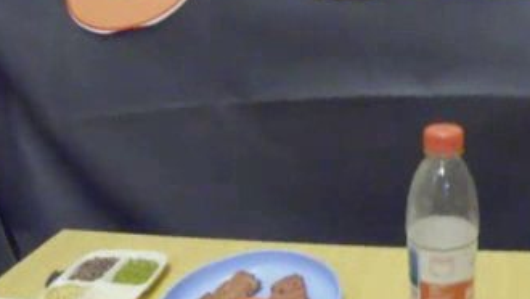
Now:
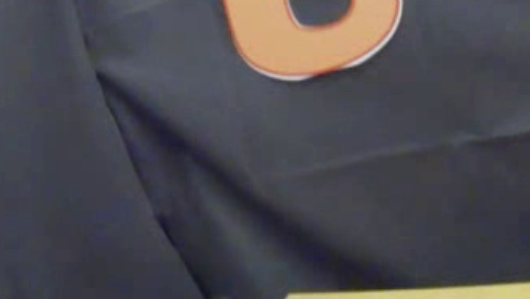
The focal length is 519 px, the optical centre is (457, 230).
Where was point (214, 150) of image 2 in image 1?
[30, 91]
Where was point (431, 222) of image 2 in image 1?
[186, 178]
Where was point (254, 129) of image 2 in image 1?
[64, 75]
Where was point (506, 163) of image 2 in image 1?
[255, 127]
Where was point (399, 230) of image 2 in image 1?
[159, 183]
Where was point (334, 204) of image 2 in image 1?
[111, 152]
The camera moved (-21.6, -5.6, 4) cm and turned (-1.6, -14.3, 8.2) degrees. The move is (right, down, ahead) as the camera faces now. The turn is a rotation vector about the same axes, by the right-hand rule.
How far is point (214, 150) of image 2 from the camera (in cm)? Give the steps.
Same point in image 1: (30, 91)
Lens distortion: too large to triangulate
Estimated depth ≈ 78.0 cm
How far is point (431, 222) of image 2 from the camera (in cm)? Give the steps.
Same point in image 1: (186, 178)
Lens distortion: too large to triangulate
Estimated depth ≈ 82.3 cm
